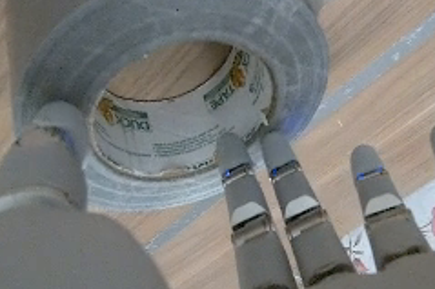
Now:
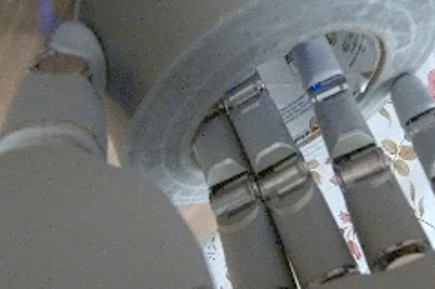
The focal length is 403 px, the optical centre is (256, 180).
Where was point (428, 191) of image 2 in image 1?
out of view
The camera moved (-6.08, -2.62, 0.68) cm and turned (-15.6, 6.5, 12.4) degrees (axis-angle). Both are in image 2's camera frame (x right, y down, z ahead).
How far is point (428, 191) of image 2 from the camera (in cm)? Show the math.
Same point in image 1: out of view, so can't triangulate
Depth by eye ≈ 49.2 cm
